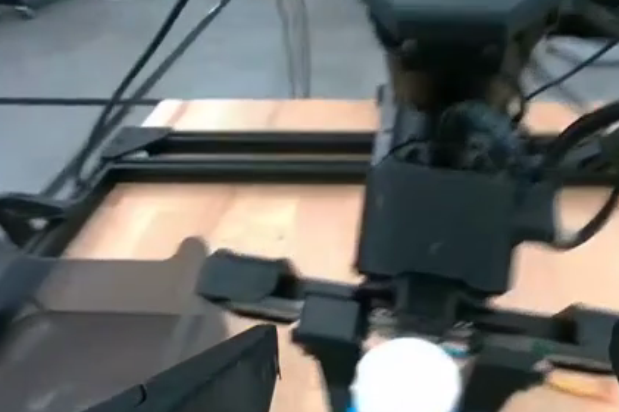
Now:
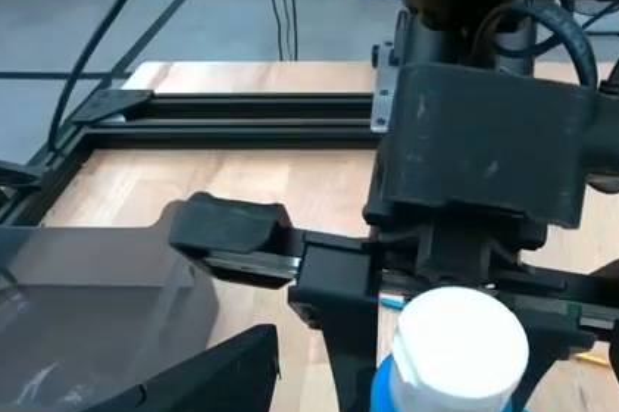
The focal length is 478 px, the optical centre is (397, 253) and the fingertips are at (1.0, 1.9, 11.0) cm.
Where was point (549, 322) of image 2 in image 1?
[504, 360]
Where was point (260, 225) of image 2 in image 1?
[268, 277]
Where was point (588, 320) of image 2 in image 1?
[552, 355]
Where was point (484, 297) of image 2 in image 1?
[431, 348]
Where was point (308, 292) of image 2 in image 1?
[308, 334]
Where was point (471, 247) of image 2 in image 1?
[438, 298]
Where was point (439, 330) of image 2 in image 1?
[390, 375]
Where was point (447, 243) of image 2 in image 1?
[420, 294]
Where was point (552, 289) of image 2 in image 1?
[520, 331]
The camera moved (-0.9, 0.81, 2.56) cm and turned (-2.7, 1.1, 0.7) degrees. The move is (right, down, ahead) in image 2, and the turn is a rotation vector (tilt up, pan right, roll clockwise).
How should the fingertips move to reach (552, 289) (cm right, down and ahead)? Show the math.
In image 1: (520, 331)
Lens distortion: small
Without the rotation = (520, 331) rotated by (2.7, -1.1, -0.7) degrees = (510, 306)
Disparity in x = 510 - 552 = -42 px
Pixels from centre = 510 - 397 = 113 px
Depth = (focal length * move right - pixels from centre * move ahead) / disparity = (478 * (-0.9) - 113 * 2.56) / (-42) = (-430.2 - 289.28) / (-42) = -719.48 / (-42) = 17.1 cm
Right of the camera = (x - centre x) * depth / focal length = (552 - 397) * 17.1 / 478 = 5.5 cm
Down from the camera = (y - centre y) * depth / focal length = (289 - 253) * 17.1 / 478 = 1.3 cm
Offset = (right, down, depth) - fingertips = (5.5, 1.3, 17.1) - (1.0, 1.9, 11.0) = (4.5, -0.6, 6.1) cm
Is that point where the fingertips would close? no
